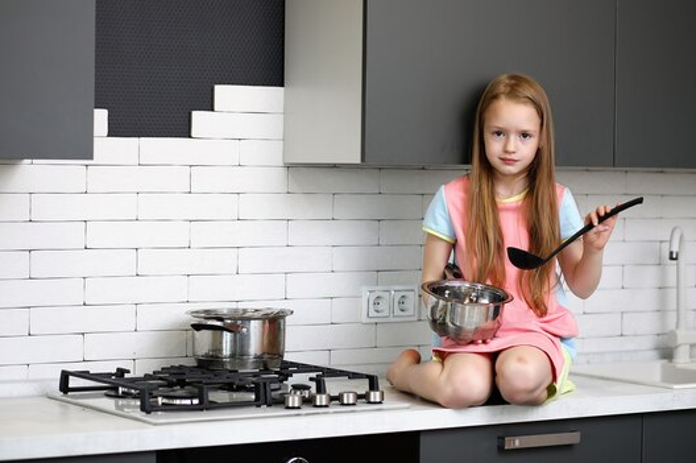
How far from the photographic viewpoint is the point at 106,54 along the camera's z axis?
3383mm

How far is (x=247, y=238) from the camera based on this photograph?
356 cm

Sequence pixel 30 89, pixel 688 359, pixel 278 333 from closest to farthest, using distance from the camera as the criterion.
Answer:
pixel 30 89 → pixel 278 333 → pixel 688 359

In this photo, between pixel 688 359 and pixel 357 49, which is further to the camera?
pixel 688 359

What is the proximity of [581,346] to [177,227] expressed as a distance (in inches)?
53.5

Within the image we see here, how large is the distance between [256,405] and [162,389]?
24 cm

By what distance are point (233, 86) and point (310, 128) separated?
25 centimetres

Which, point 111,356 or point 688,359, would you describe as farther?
point 688,359

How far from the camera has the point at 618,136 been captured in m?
3.54

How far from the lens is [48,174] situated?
3.31 m

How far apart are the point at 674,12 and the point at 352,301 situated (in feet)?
3.92

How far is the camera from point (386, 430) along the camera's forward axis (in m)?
2.99

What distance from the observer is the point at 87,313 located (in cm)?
337

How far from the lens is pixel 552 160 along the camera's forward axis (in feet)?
11.0

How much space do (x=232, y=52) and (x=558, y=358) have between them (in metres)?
1.19

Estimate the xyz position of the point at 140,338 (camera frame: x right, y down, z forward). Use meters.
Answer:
(-0.54, 0.28, 3.44)

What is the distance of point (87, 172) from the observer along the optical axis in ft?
11.0

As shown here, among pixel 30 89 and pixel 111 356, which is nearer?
pixel 30 89

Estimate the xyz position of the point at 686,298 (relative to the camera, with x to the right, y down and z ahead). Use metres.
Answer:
(1.07, 0.21, 4.19)

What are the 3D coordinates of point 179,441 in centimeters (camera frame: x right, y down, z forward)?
(-35, 44, 276)

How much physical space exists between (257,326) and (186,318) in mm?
302

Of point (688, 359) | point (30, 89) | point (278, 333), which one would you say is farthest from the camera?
point (688, 359)

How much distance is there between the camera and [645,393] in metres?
3.35
